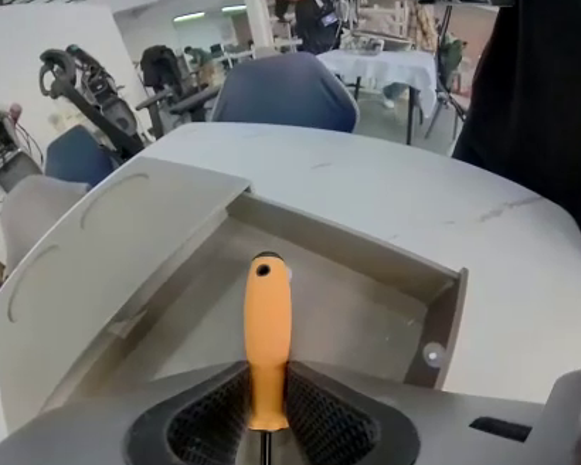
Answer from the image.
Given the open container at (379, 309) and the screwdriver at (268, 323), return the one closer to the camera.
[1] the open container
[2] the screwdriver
[2] the screwdriver
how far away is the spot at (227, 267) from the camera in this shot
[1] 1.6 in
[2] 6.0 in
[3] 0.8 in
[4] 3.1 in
[2] 6.0 in
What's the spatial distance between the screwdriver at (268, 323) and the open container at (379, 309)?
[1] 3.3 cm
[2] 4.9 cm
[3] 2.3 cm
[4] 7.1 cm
[4] 7.1 cm
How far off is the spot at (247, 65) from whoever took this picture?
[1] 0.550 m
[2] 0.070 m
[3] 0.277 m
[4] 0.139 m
[1] 0.550 m
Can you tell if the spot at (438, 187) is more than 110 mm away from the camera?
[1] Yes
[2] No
[1] Yes
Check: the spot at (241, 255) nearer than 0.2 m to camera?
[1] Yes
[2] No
[1] Yes
